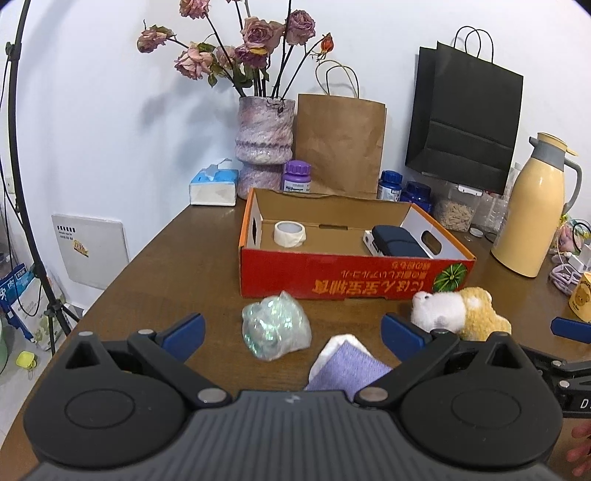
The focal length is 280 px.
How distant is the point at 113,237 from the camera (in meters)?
0.84

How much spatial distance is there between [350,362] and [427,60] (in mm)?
655

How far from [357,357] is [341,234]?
1.042ft

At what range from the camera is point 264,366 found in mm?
249

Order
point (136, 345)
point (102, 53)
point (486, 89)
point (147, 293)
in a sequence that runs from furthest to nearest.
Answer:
point (102, 53) → point (486, 89) → point (147, 293) → point (136, 345)

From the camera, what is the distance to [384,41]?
518mm

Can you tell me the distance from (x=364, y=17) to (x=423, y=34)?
0.16 meters

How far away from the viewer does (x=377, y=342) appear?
0.947ft

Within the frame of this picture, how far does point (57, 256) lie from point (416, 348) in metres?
1.41

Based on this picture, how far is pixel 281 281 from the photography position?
1.062 ft

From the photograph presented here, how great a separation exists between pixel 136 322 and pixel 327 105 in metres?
0.56

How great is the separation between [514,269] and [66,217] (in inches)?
56.69

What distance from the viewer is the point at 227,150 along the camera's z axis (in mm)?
693

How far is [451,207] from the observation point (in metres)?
0.60

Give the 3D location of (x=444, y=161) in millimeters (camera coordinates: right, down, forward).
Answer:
(345, -197, 542)

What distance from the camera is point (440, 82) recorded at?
1.542ft

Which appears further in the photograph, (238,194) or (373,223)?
(238,194)

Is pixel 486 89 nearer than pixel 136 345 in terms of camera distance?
No

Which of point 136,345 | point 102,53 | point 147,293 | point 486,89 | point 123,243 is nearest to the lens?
point 136,345

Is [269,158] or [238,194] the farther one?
[238,194]

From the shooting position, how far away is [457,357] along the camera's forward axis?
79 millimetres

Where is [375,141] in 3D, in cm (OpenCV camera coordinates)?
(18.9, -24.5, 58.8)

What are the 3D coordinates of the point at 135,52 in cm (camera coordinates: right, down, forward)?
(-46.2, -56.6, 55.2)
